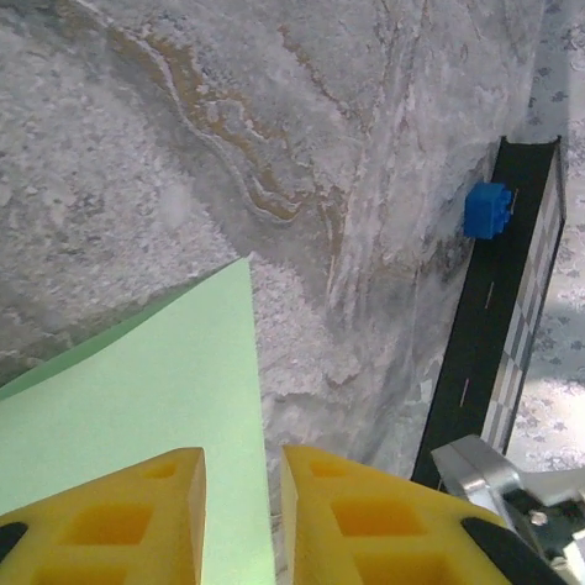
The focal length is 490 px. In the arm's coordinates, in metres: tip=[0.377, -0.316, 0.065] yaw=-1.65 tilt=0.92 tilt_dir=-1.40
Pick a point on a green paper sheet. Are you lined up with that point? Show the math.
Green paper sheet: at (165, 381)
Going straight down, the gripper lands at: (92, 400)
Gap right in the picture ≈ 0.025 m
Gap up in the picture ≈ -0.004 m
Picture right, in the arm's axes = (cos(yaw), sin(yaw)) = (cos(-1.65), sin(-1.65)) = (-0.079, -0.997)
Picture up, in the arm's axes = (-sin(yaw), cos(yaw)) = (0.997, -0.079)
Move = gap right × picture right + gap up × picture up = 0.025 × (-0.079, -0.997) + (-0.004) × (0.997, -0.079) = (-0.006, -0.025) m
Goal = tip + move = (0.377, -0.316) + (-0.006, -0.025) = (0.371, -0.341) m
Distance to move = √((-0.006)² + (-0.025)²) = 0.026 m
Lined up (within 0.02 m)? 0.026 ≥ 0.02, so no
